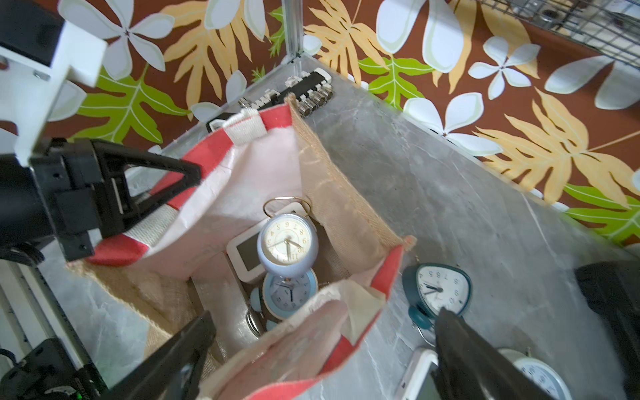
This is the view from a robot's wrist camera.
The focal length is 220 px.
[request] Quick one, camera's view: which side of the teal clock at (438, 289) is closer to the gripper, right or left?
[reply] left
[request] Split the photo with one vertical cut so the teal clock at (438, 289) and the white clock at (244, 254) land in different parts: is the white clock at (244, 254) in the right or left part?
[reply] left
